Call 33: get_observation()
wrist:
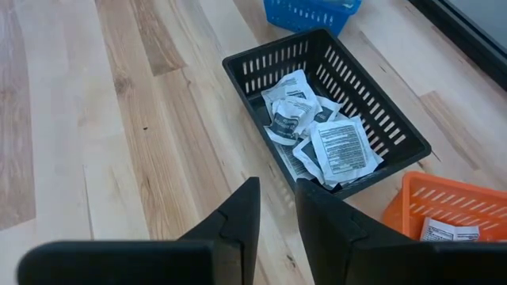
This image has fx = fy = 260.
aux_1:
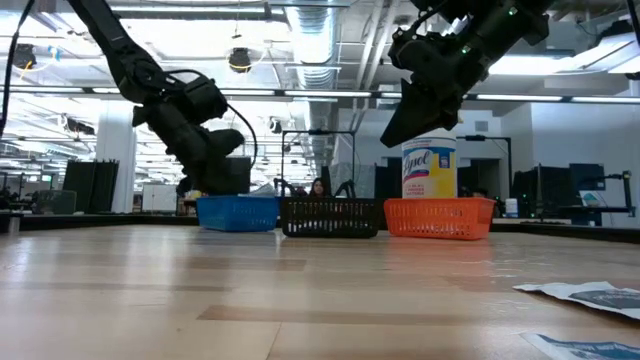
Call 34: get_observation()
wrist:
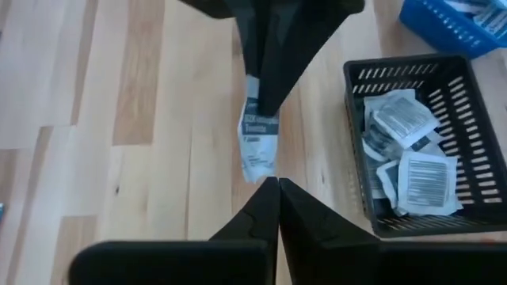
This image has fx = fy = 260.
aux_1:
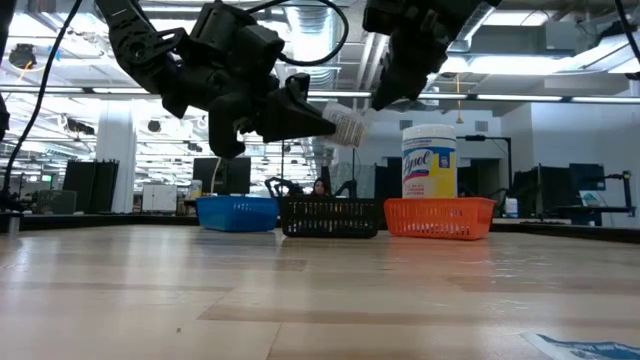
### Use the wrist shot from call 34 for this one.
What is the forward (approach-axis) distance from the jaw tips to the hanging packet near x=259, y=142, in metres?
0.027 meters.

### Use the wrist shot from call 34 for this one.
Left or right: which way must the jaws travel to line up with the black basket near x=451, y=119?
Should be right.

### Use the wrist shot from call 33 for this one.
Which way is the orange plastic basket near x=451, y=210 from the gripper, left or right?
Right!

